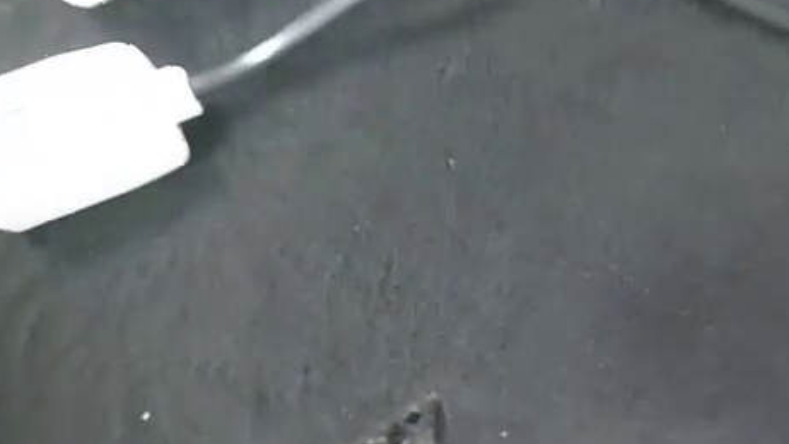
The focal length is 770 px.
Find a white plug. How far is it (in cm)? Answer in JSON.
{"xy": [74, 128], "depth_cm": 18.0}
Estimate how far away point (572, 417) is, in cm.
20.9
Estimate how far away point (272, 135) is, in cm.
20.2
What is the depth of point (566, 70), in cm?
20.5
